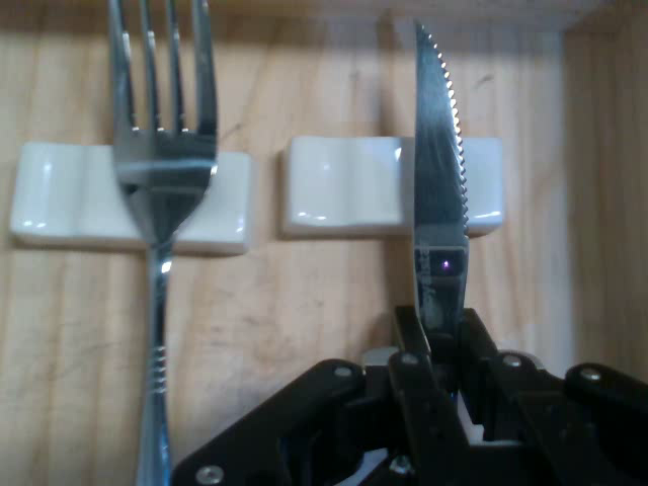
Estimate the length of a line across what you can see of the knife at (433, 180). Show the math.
True size: about 1.5 cm
Edge pixels: (414, 180), (466, 180)
Size in pixels = 466 - 414 = 52 px
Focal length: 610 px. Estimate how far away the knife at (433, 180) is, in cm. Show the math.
Depth = focal length * true size / size in pixels = 610 * 1.5 / 52 = 17.6 cm
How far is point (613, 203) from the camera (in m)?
0.225
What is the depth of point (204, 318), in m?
0.206
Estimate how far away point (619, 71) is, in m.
0.231
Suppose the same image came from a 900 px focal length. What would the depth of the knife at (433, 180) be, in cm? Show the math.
Depth = focal length * true size / size in pixels = 900 * 1.5 / 52 = 26.0 cm
